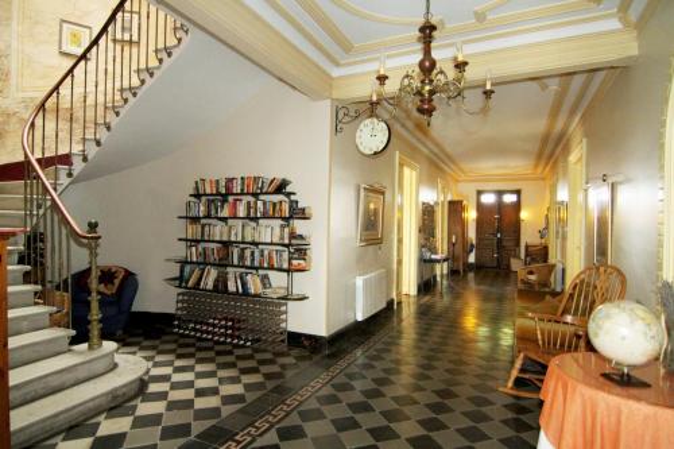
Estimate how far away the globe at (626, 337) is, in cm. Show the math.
Opposite edges: (587, 333), (664, 333)
True span ≈ 33.6 cm
Span in pixels = 664 - 587 = 77 px
Focal length ≈ 390 px
Depth = focal length · true span / span in pixels = 390 · 33.6 / 77 = 170.2 cm
